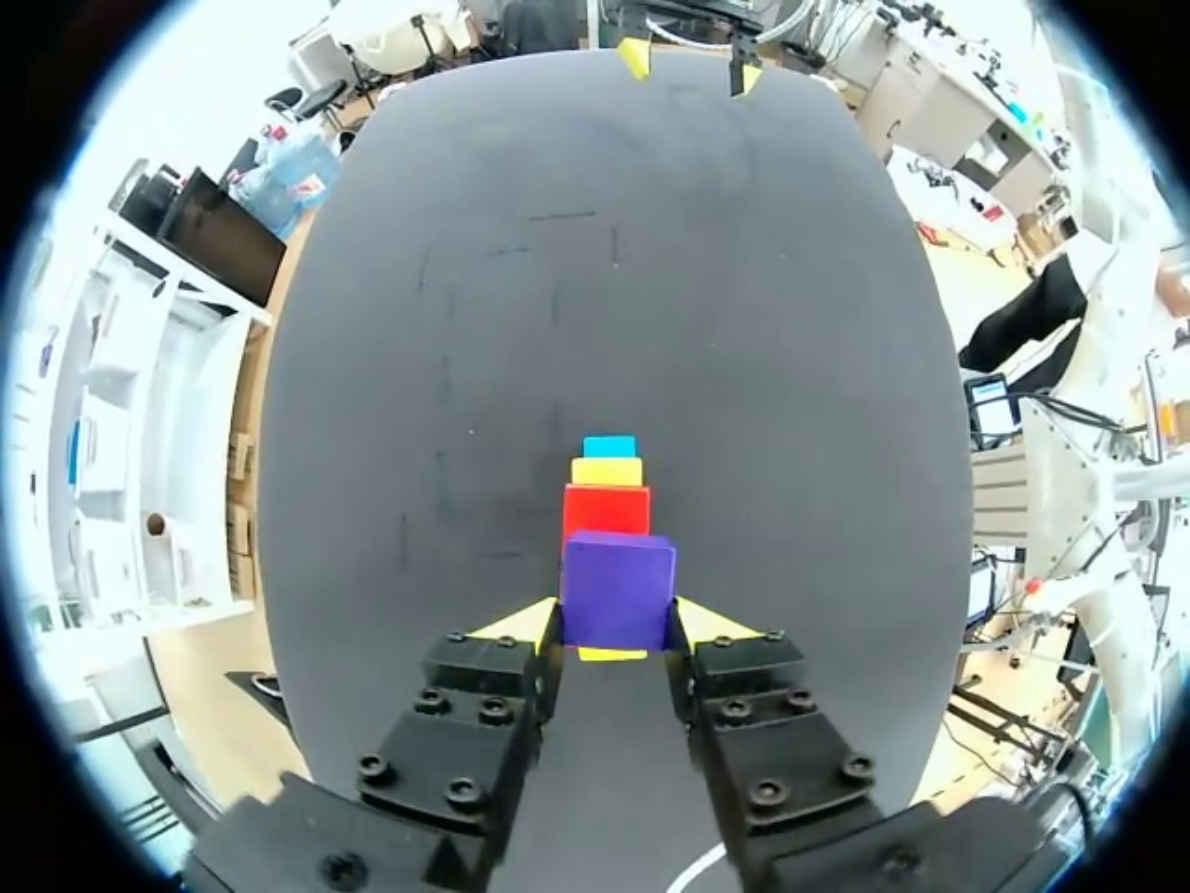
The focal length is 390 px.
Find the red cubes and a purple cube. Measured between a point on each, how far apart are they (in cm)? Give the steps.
Red cubes: pixel (608, 506), depth: about 13.8 cm
Purple cube: pixel (616, 585), depth: about 10.8 cm
Difference in the image plane: about 1.9 cm
Depth difference = 13.8 - 10.8 = 3.0 cm
Total distance = sqrt(difference in the image plane^2 + depth difference^2) = sqrt(1.9^2 + 3.0^2) = 3.6 cm
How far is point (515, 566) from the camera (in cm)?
25.2
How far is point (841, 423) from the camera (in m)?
0.263
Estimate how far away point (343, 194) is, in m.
0.296
